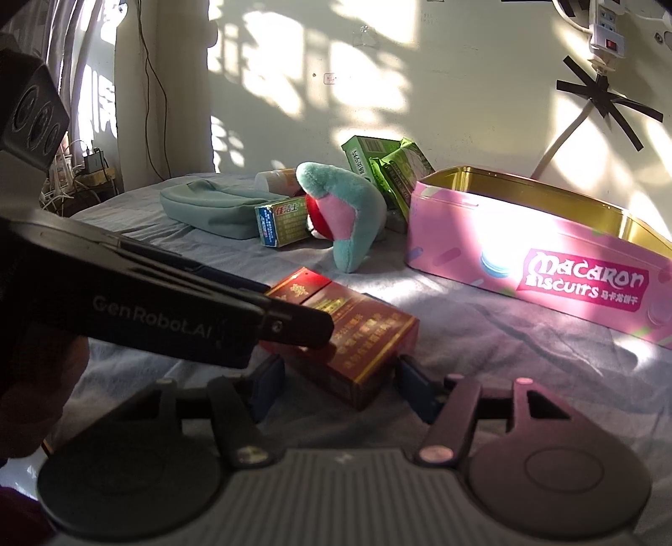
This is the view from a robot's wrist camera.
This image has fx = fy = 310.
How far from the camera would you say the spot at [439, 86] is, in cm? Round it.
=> 44
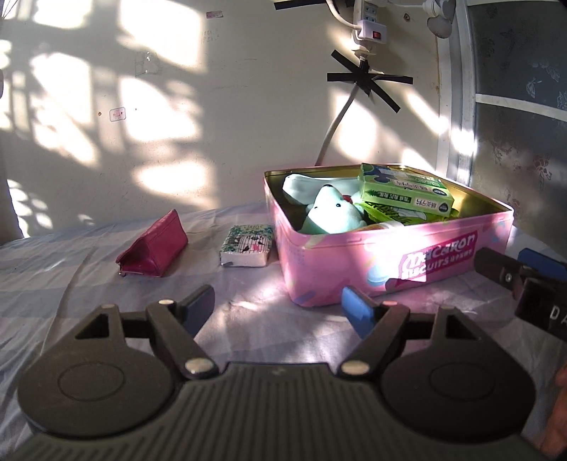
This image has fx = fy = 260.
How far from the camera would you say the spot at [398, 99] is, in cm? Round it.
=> 52
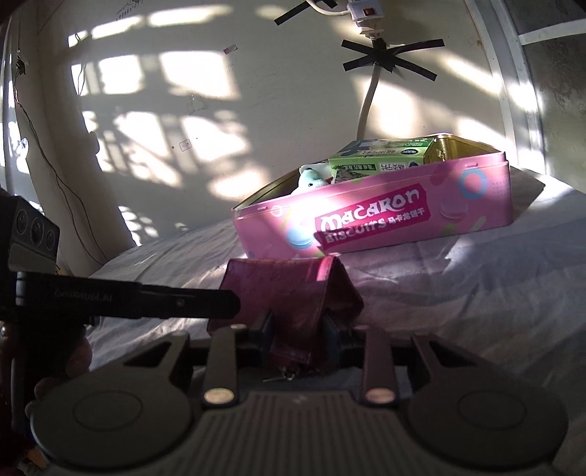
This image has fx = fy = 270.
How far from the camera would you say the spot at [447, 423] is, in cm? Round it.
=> 4
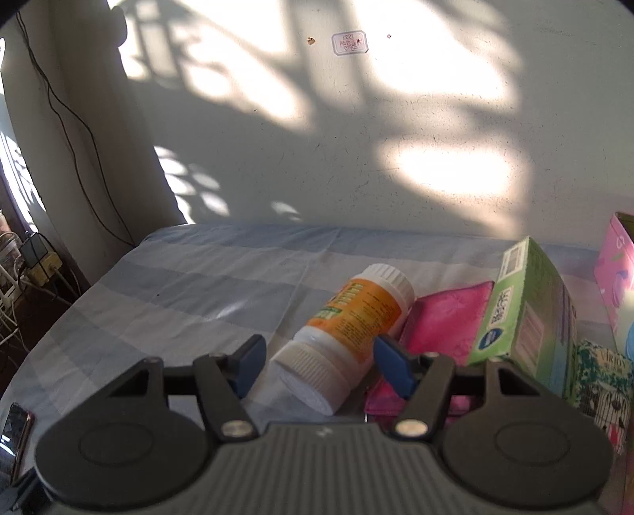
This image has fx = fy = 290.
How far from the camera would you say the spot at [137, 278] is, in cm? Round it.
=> 35
